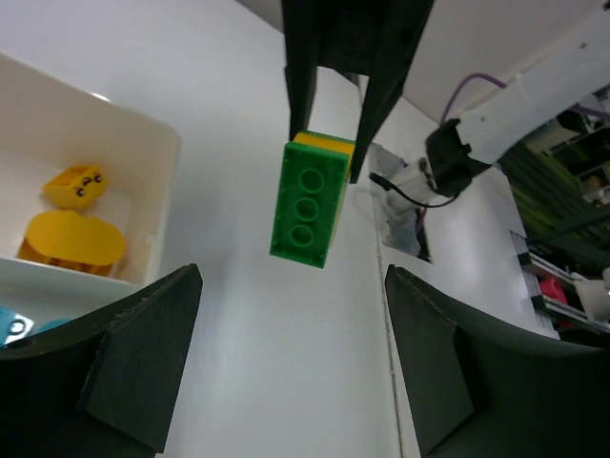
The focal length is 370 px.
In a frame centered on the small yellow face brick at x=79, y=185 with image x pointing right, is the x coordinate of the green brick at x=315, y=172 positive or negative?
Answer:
positive
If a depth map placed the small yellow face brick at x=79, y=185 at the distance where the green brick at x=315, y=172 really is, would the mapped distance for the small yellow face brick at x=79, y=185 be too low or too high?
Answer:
too low
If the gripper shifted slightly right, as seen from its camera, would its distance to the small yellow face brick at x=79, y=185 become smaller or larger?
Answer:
larger
